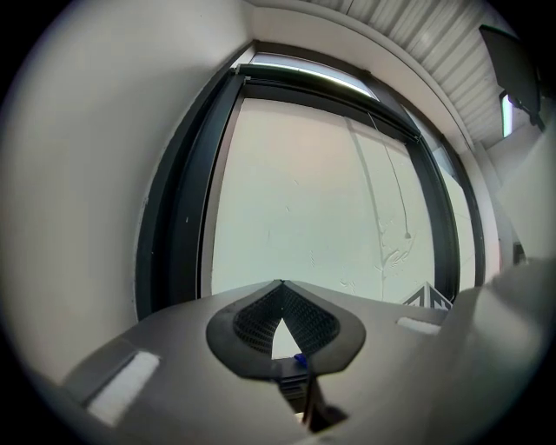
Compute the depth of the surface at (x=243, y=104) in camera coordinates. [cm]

approximately 35.0cm

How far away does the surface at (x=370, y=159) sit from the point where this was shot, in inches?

approximately 14.8in

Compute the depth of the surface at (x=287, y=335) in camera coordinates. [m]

approximately 0.213m

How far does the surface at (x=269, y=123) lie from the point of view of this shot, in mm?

approximately 340mm

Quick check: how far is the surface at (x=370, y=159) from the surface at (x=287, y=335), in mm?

approximately 558mm

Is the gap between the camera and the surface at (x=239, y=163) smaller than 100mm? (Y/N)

N

